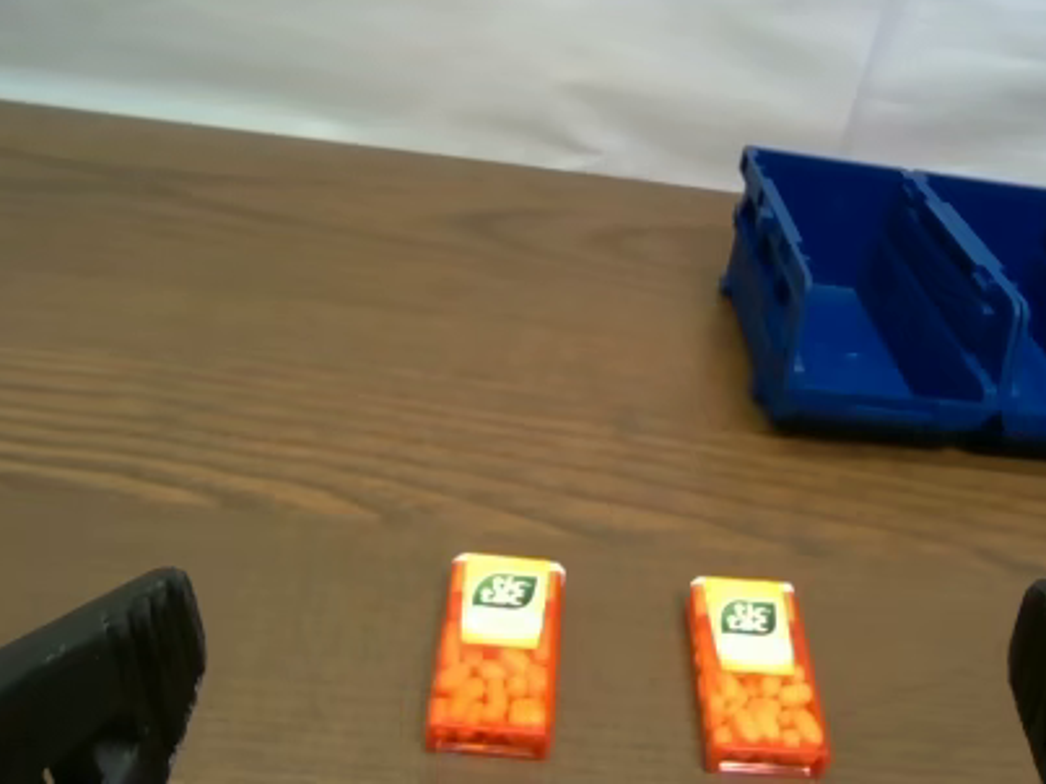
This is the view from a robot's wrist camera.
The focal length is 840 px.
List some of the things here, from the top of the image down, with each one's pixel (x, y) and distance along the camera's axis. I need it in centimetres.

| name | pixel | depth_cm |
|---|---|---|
| orange tic tac box | [494, 678] | 25.9 |
| orange tic tac box | [759, 704] | 26.0 |

